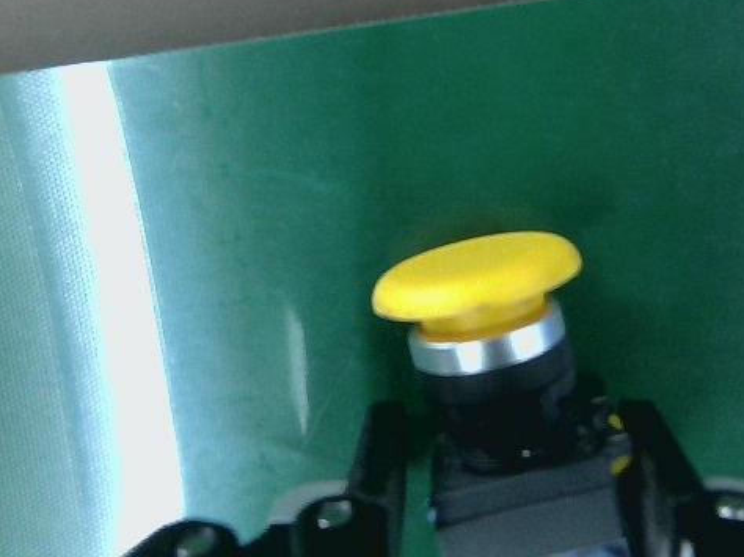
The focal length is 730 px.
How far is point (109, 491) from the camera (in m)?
0.159
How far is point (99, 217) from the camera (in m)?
0.156
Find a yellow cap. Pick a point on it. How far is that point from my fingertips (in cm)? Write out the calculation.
Where the fingertips would meet: pixel (508, 443), depth ≈ 16.0 cm
Yellow cap: pixel (474, 289), depth ≈ 13.3 cm
Forward = object depth - fingertip depth = 13.3 - 16.0 = -2.7 cm
Right of the fingertips ≈ -0.8 cm
Down from the fingertips ≈ -3.8 cm
Total distance = √(forward² + right² + down²) = √((-2.7)² + (-0.8)² + (-3.8)²) = 4.7 cm
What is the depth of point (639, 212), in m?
0.157
